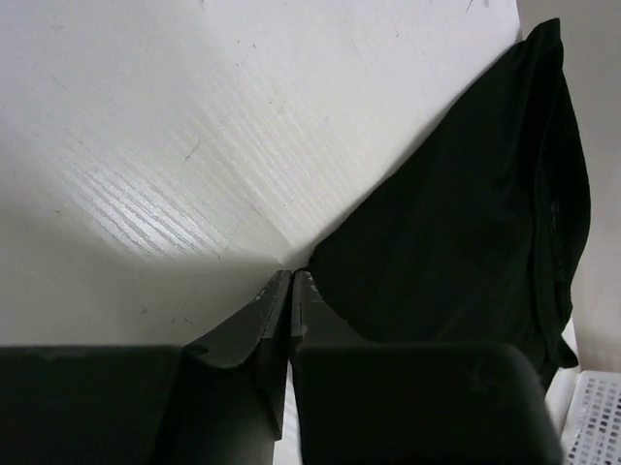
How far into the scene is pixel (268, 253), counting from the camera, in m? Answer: About 0.146 metres.
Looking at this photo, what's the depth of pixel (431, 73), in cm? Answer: About 20.8 centimetres.
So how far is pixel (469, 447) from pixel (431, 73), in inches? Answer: About 8.6 inches.
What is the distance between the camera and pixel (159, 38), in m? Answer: About 0.109 metres.
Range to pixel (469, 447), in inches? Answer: About 1.1 inches.
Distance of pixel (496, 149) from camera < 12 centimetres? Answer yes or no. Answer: No.
